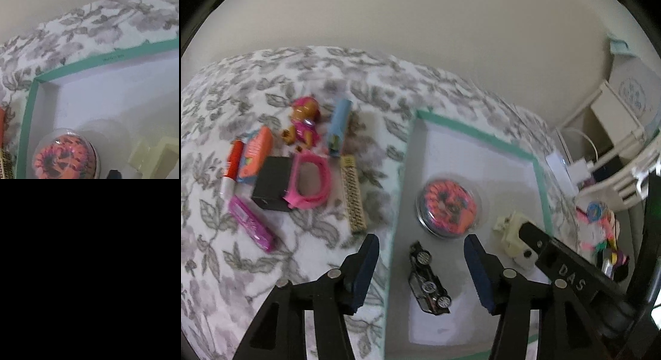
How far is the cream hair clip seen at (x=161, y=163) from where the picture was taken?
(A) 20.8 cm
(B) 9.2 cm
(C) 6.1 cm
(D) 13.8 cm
D
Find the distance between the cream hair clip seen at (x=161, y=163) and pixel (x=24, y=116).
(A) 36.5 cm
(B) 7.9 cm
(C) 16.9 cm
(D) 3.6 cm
C
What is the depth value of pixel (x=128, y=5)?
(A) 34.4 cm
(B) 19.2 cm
A
